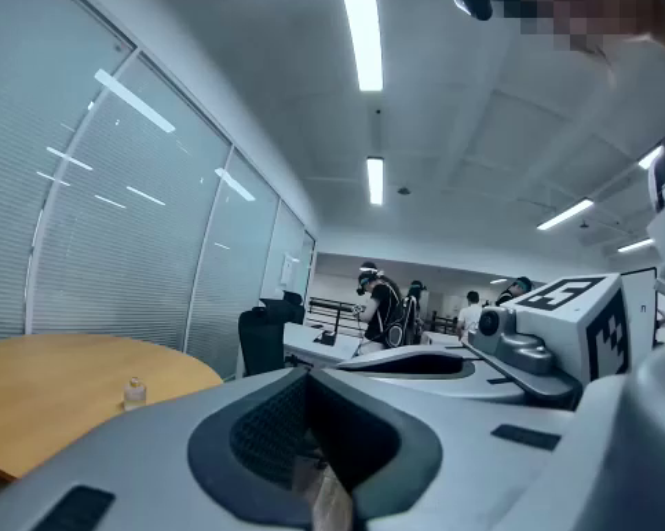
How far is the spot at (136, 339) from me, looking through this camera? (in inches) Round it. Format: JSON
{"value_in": 37}

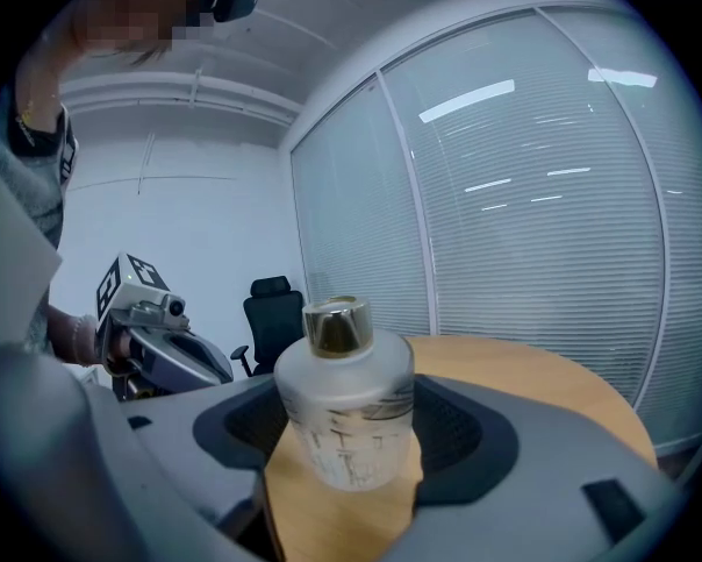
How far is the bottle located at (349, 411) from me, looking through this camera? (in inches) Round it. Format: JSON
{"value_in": 2}

